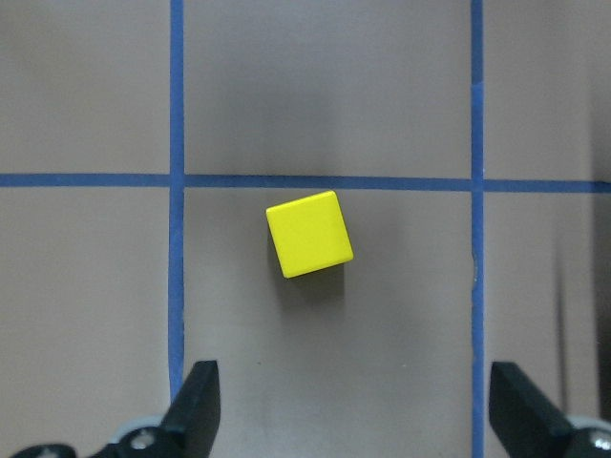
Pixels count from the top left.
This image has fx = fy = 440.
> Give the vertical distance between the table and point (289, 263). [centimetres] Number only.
4.3
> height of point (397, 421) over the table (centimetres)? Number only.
0.0
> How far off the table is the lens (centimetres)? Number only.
33.7
